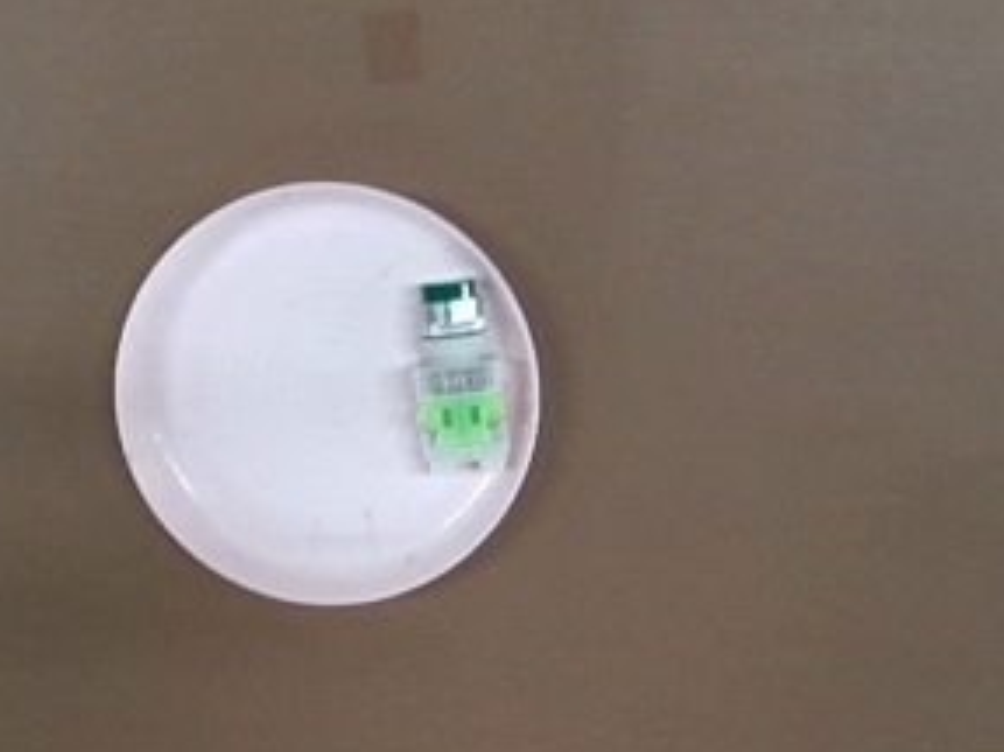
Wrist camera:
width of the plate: 7 inches
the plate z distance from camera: 24 inches
